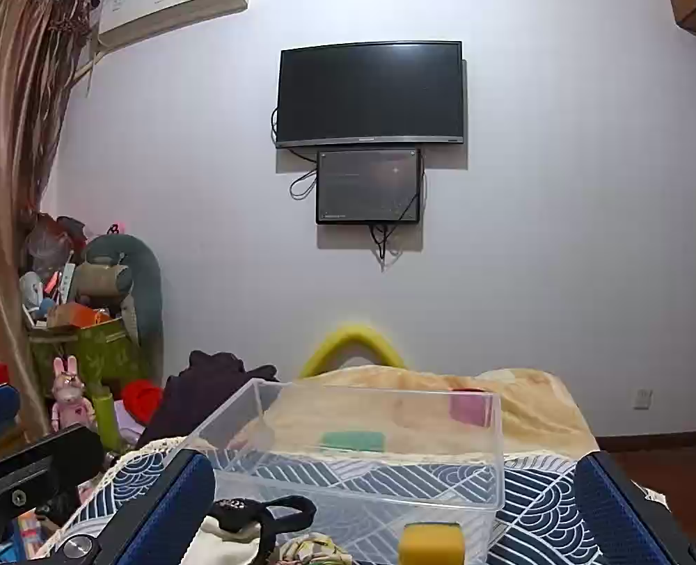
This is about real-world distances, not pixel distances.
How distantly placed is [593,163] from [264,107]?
4.479ft

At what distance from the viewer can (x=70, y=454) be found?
109mm

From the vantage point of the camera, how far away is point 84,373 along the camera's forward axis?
1.449 metres

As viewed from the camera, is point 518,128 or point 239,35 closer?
point 518,128

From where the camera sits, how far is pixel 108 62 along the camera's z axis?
5.986 feet

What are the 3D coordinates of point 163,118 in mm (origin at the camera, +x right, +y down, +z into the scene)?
(-873, -786, 1794)

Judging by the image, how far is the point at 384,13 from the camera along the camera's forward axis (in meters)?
1.580

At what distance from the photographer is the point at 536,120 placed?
151.9 cm

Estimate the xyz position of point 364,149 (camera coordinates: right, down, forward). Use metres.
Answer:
(0.055, -0.507, 1.592)

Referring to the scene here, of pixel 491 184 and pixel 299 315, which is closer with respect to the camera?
pixel 491 184

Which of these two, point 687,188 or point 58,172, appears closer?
point 687,188

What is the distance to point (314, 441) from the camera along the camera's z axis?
1.418 feet

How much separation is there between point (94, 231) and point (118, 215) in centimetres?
18.5

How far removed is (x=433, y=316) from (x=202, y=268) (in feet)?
3.321

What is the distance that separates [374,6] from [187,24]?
903 mm

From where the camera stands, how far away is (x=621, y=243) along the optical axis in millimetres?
1499

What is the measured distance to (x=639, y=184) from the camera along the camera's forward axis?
1458 mm
